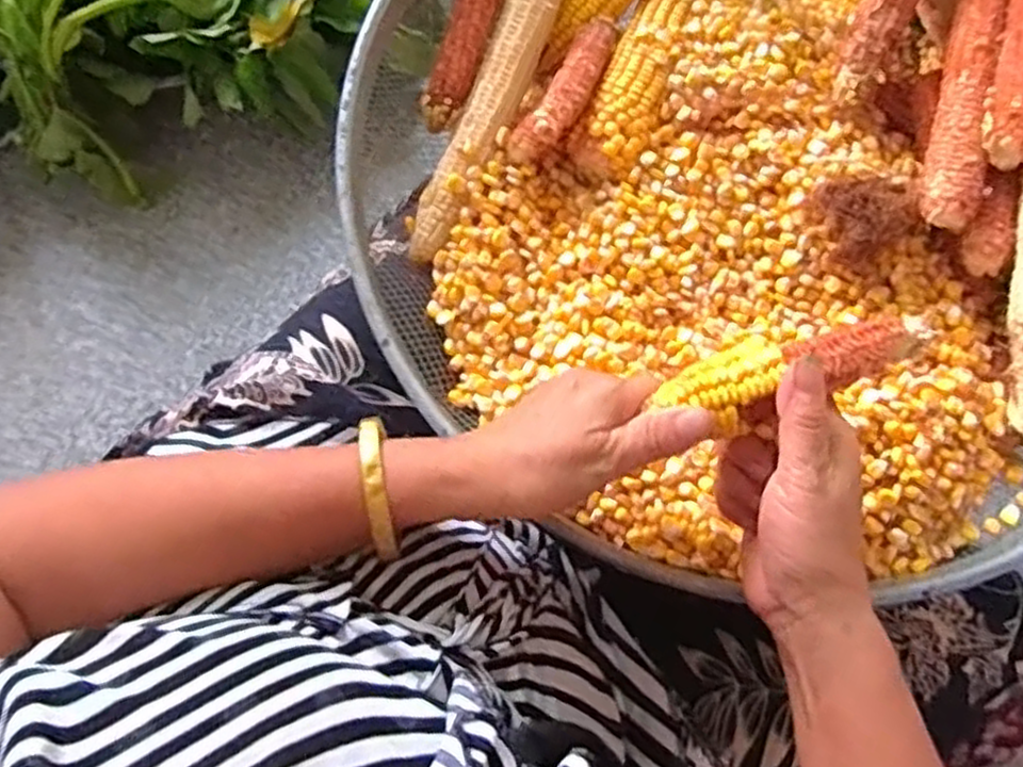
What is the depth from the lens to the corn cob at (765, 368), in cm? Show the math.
Edges: (648, 405), (930, 334)
True size parallel to the image plane ≈ 13.7 cm
Size in the image = √((930 - 648)² + (405 - 334)²) = 291 px
Focal length ≈ 770 px
Depth = focal length × true size / size in the image = 770 × 13.7 / 291 = 36.3 cm
